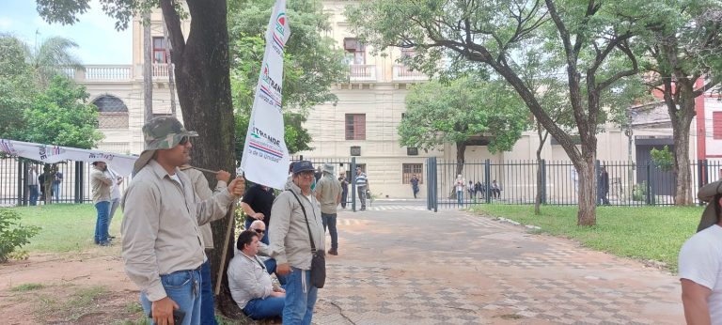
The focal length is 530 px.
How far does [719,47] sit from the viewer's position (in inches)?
485

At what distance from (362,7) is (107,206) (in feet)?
27.7

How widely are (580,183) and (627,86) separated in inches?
324

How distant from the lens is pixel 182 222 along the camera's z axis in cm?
281

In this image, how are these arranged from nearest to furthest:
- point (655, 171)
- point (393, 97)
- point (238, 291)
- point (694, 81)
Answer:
point (238, 291) < point (694, 81) < point (655, 171) < point (393, 97)

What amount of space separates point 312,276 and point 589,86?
37.3 feet

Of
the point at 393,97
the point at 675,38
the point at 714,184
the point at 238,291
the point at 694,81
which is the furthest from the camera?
the point at 393,97

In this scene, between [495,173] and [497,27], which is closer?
[497,27]

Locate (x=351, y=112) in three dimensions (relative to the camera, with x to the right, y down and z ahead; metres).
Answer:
(-0.58, -2.95, 31.31)

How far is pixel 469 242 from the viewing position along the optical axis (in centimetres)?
1113

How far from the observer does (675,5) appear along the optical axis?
11.1 m

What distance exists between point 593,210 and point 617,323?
332 inches

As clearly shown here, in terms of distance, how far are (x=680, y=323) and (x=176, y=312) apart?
479cm

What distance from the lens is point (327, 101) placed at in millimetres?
29734

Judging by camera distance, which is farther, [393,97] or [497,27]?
[393,97]

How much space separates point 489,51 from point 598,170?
907cm

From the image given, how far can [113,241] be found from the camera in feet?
33.4

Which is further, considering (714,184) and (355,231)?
(355,231)

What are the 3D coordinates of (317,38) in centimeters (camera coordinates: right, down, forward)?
(-192, -542, 2341)

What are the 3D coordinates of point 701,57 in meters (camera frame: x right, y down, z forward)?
(7.62, -2.34, 11.93)

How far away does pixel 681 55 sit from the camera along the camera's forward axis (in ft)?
56.9

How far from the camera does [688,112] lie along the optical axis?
19594 millimetres

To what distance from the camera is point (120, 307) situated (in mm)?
5363
